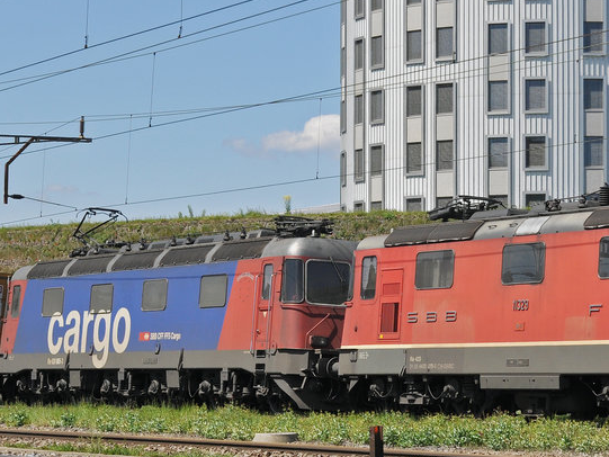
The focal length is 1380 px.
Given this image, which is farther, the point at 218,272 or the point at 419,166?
the point at 419,166

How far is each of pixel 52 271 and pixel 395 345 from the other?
1221 cm

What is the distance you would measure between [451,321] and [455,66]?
39.4 m

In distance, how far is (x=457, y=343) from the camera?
24505mm

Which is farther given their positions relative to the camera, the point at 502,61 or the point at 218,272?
the point at 502,61

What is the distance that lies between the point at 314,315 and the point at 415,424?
5.37 m

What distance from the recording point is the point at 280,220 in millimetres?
28785

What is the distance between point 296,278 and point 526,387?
610cm

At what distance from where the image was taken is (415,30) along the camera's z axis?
64.0 m

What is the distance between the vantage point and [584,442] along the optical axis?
19.1 m

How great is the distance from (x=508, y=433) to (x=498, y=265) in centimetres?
416

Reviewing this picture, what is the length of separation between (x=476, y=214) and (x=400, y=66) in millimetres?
38438

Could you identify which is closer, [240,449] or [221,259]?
[240,449]

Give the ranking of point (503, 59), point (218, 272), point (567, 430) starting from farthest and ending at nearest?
point (503, 59)
point (218, 272)
point (567, 430)

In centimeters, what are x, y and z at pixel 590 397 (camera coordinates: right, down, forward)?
(482, 286, 2307)

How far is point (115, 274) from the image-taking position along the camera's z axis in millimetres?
32361

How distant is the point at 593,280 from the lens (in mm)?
21877

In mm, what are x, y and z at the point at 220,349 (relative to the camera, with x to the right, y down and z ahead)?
(-1735, 2504, 28920)

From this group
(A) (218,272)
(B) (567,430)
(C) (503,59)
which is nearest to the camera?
(B) (567,430)

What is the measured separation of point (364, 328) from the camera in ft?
87.1

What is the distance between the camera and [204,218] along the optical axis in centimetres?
6307

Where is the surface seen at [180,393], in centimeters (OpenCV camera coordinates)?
(-273, 366, 3111)

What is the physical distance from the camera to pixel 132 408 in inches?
1210
